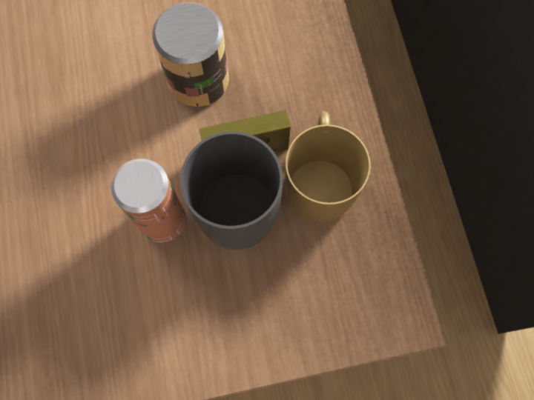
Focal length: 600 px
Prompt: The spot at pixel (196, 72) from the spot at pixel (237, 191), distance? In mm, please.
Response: 140

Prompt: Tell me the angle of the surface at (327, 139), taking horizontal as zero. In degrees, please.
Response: 88

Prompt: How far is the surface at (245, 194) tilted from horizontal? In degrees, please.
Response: 0

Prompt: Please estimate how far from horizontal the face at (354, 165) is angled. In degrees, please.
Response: 86

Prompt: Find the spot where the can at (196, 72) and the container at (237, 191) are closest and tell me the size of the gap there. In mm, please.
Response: 87

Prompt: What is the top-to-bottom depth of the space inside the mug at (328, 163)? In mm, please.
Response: 90

